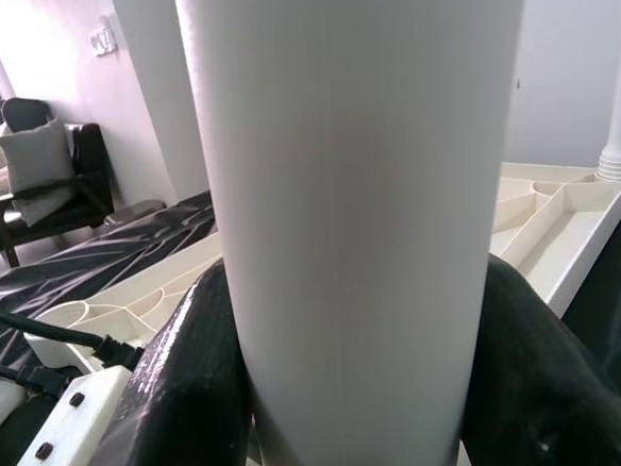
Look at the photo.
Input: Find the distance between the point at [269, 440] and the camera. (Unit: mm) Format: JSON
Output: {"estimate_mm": 67}
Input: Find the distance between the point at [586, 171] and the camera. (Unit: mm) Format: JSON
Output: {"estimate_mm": 426}
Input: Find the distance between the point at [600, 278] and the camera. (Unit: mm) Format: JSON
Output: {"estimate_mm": 371}
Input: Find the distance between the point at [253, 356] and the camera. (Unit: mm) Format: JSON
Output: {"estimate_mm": 61}
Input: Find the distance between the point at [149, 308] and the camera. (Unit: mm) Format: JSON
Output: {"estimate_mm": 394}
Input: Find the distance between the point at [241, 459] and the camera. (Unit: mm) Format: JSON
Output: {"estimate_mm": 62}
